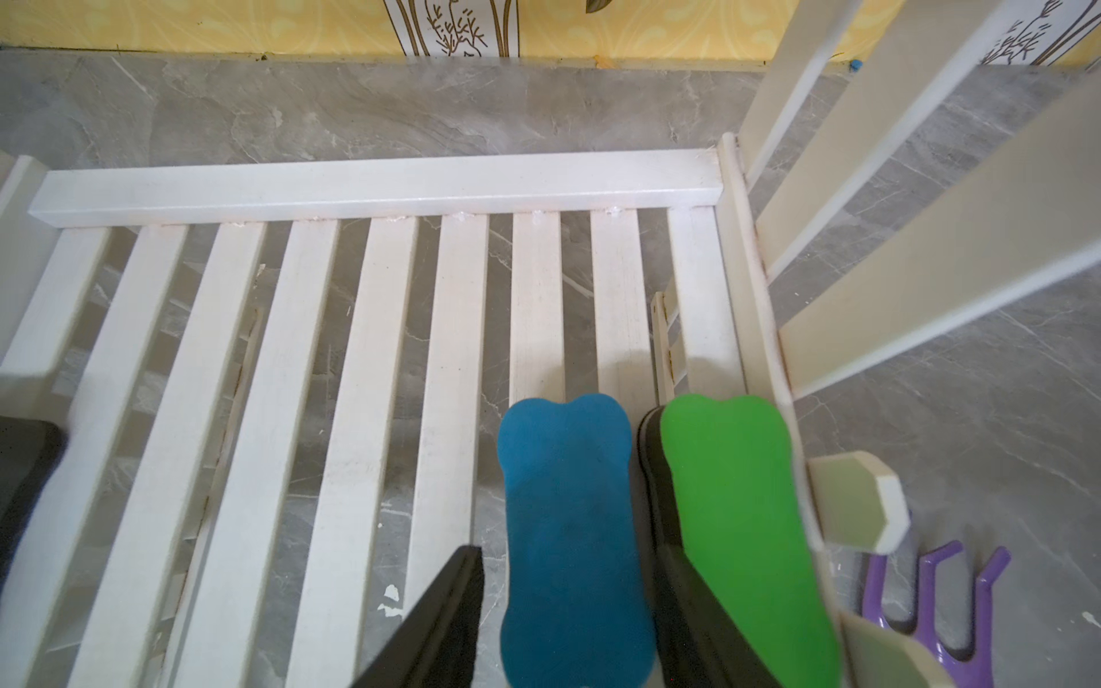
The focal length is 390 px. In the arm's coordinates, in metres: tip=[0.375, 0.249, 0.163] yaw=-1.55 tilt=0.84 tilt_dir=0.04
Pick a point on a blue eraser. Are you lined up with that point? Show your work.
Blue eraser: pixel (566, 505)
Spot straight below the gripper: (564, 563)
Gap right in the image ≈ 0.000 m
Gap up in the image ≈ 0.013 m
Image right, in the arm's axes = (cos(yaw), sin(yaw)) = (cos(-1.55), sin(-1.55)) = (0.021, -1.000)
Image up, in the arm's axes = (-sin(yaw), cos(yaw)) = (1.000, 0.021)
Move = gap right × image right + gap up × image up = 0.000 × (0.021, -1.000) + 0.013 × (1.000, 0.021) = (0.013, 0.000) m
Target = tip + move = (0.375, 0.249) + (0.013, 0.000) = (0.388, 0.249) m
Length of the move = √(0.013² + 0.000²) = 0.013 m
Lined up (within 0.02 m)? 0.013 < 0.02, so yes
